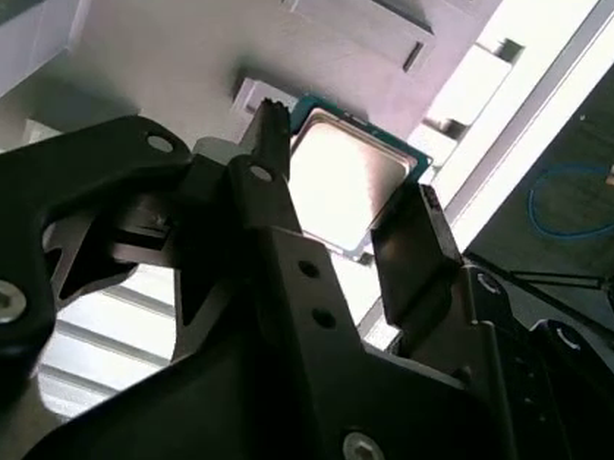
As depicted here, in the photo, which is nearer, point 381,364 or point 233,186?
point 381,364

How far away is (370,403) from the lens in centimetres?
7.1

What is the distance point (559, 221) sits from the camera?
1.312 metres

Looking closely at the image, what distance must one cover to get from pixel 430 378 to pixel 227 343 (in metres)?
0.031

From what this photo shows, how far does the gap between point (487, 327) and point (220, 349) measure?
48 millimetres

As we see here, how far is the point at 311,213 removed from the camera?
15.3cm

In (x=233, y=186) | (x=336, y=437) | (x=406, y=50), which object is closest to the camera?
(x=336, y=437)

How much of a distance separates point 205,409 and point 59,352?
1.002ft

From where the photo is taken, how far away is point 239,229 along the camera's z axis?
0.097 metres

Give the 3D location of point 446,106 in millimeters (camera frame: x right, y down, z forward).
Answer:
(60, -54, 251)

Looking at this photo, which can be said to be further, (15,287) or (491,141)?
(491,141)

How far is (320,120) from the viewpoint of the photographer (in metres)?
0.139

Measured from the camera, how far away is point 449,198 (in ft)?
0.908

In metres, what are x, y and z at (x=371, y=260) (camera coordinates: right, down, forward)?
(0.033, 0.015, 0.297)

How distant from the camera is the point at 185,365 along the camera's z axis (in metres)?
0.074

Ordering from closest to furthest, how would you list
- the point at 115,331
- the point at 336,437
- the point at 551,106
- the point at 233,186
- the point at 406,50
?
the point at 336,437
the point at 233,186
the point at 406,50
the point at 551,106
the point at 115,331

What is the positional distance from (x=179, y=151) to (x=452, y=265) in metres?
0.062

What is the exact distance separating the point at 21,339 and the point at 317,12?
0.179 m

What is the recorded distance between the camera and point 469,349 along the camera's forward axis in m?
0.100

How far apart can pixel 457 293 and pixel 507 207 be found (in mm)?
1250

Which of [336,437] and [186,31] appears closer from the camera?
[336,437]

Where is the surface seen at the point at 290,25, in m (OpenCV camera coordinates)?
(-0.006, -0.081, 0.226)

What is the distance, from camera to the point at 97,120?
0.751ft
